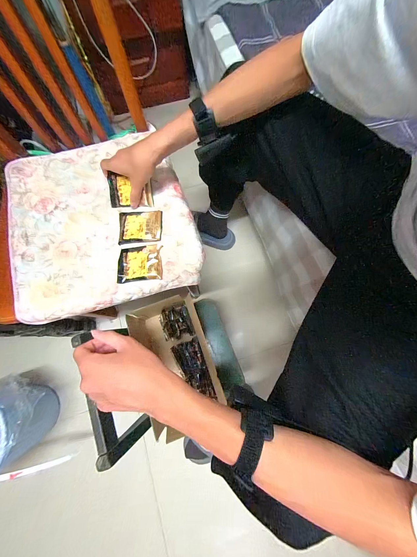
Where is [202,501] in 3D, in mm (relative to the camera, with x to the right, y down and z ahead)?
(-31, 1059, 998)

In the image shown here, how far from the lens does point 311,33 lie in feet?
0.890

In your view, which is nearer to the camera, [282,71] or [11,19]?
[282,71]

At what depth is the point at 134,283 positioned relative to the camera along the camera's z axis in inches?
16.66

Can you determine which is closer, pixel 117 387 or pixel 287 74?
pixel 117 387

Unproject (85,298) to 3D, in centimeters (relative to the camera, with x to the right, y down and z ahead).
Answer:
(-24.6, 3.9, 41.8)

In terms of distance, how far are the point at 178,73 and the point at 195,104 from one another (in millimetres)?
1072

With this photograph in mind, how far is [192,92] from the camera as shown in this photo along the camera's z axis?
4.040 ft

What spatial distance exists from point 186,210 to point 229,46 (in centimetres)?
64.3

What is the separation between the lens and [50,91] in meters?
0.437

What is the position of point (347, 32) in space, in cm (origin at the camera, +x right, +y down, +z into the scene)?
(15.7, -27.5, 23.5)

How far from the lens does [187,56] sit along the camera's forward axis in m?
1.038

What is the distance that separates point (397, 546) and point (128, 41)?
1.436 metres

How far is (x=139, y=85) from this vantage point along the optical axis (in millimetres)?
1093

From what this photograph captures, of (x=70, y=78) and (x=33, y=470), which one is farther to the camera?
(x=33, y=470)

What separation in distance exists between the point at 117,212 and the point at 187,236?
0.174m

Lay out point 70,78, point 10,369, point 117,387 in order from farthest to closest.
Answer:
point 10,369 > point 70,78 > point 117,387

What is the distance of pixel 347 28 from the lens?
234 millimetres

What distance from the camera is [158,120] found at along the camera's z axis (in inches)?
44.32

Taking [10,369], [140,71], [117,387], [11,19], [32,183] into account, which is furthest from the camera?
[140,71]

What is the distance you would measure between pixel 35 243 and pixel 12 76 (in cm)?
31.4

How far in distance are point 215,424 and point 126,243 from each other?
1.209 feet

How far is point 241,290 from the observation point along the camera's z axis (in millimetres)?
900
